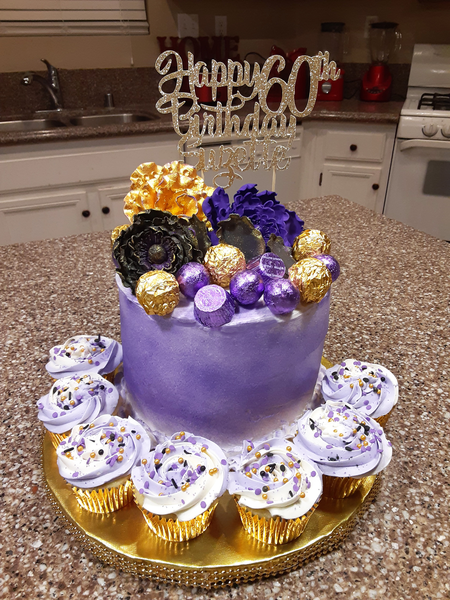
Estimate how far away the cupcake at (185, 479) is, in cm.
34.8
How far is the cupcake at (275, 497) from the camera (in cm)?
34.5
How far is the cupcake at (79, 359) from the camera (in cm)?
46.8
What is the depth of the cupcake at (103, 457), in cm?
36.9
